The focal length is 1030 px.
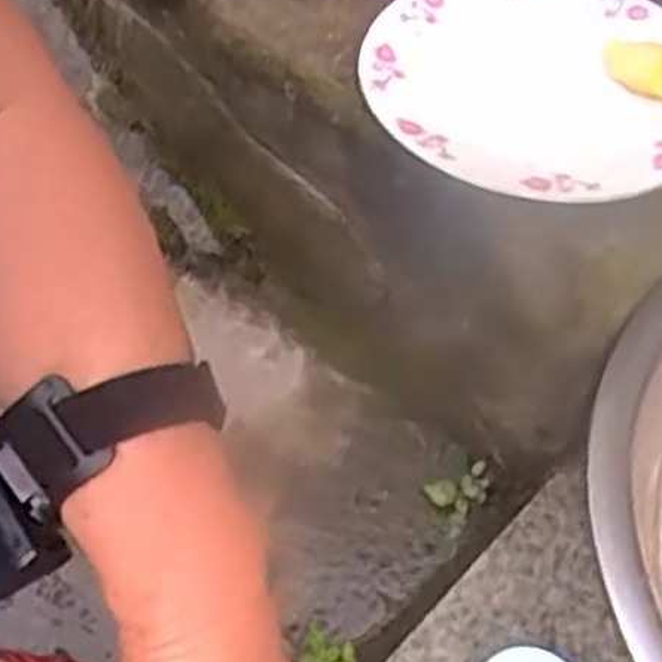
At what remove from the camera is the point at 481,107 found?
1.576ft

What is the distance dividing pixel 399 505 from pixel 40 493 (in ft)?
0.946

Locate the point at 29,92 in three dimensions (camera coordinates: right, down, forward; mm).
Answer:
(-98, -78, 336)

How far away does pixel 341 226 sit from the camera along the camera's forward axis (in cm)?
57.6

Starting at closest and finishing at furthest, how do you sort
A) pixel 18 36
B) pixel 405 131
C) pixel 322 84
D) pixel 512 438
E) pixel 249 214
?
1. pixel 18 36
2. pixel 405 131
3. pixel 322 84
4. pixel 512 438
5. pixel 249 214

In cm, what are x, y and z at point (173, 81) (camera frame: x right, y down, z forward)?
(-9.7, -15.3, 62.8)

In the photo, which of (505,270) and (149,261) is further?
(505,270)

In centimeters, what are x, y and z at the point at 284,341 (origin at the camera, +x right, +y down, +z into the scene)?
(-3.0, 0.6, 68.9)

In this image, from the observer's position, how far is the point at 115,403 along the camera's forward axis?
0.349 meters

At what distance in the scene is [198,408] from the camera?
365mm

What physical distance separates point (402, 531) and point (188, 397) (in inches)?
10.91

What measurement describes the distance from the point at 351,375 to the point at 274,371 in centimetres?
5.2

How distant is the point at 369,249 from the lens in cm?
56.8

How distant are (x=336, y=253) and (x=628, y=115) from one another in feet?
0.622

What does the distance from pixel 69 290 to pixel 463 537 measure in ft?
1.078

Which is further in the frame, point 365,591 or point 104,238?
point 365,591

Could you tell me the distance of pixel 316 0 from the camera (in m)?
0.543

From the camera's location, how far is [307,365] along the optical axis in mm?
674

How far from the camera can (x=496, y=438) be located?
1.933 ft

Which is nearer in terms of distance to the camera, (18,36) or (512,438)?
(18,36)

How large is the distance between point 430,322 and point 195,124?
0.201m

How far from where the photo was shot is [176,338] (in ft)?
1.193

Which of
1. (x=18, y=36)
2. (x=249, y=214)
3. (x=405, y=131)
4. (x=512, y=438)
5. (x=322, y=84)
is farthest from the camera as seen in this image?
(x=249, y=214)
